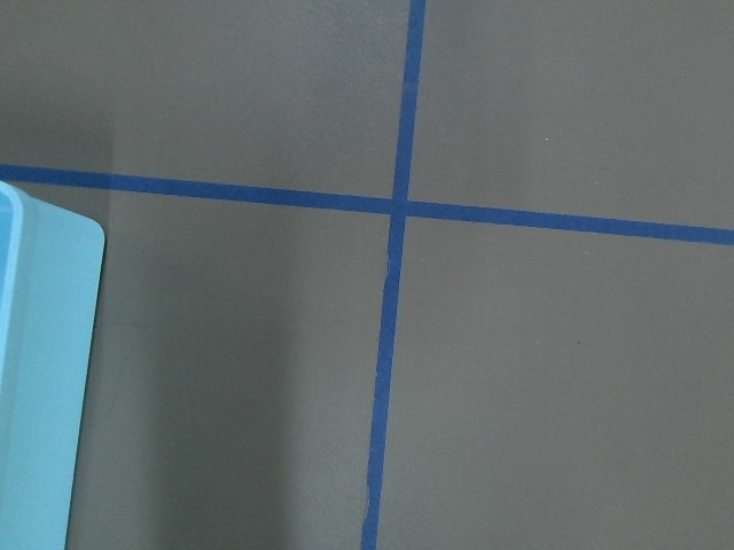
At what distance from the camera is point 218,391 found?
35.6 centimetres

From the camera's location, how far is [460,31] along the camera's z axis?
35.9cm

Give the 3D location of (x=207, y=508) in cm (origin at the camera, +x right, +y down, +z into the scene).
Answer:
(-10.8, 15.9, 35.6)

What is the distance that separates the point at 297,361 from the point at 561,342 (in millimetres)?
181

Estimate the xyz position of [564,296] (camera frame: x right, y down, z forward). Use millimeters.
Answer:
(135, 16, 363)

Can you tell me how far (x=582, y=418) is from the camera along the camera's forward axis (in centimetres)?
36.4

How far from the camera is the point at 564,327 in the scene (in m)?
0.363

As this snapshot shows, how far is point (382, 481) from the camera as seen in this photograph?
36.0 centimetres

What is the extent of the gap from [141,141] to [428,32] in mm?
206

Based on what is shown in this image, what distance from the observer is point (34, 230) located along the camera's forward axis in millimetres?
258

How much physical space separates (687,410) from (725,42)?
0.257m

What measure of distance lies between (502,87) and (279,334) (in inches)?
8.90

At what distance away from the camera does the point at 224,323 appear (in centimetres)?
35.5

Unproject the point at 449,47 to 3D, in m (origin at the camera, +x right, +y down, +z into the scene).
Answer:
(0.055, -0.153, 0.359)

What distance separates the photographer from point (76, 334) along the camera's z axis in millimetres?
324

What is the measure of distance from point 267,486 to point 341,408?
7.2 centimetres

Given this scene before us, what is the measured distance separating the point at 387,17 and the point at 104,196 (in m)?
0.224

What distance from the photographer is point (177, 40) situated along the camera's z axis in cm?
35.3
